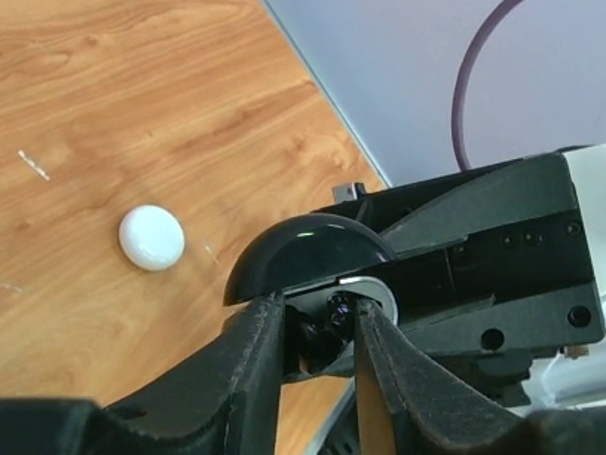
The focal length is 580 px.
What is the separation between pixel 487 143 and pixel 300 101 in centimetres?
24.9

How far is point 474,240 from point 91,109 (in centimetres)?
33.9

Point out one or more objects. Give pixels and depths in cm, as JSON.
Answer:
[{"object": "small dark earbud", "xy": [339, 311], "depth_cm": 15.2}]

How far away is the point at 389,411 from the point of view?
2.94 inches

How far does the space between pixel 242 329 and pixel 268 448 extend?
0.026 meters

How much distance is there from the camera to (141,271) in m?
0.427

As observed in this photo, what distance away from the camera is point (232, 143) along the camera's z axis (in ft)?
1.814

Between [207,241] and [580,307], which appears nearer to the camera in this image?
[580,307]

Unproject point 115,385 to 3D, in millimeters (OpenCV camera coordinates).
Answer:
(-122, 103, 378)

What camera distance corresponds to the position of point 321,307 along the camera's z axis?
0.151 m

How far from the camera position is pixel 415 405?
7.8 centimetres

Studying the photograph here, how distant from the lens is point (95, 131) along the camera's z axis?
44.8cm

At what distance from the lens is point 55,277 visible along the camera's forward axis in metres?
0.380

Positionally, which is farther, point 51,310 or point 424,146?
point 424,146

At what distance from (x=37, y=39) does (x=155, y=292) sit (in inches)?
8.37

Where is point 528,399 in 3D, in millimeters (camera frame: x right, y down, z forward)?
(180, 137, 456)

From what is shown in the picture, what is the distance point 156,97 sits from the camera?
507 millimetres
